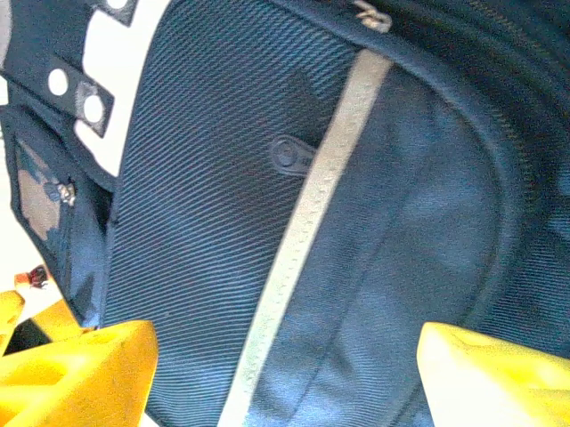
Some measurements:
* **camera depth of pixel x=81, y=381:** 6.3 cm
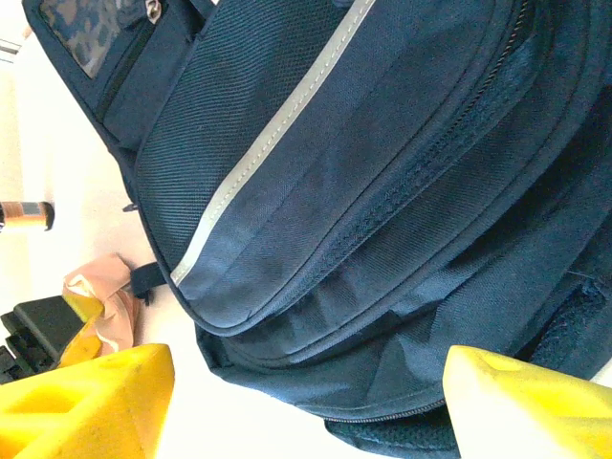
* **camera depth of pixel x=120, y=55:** 27.0 cm
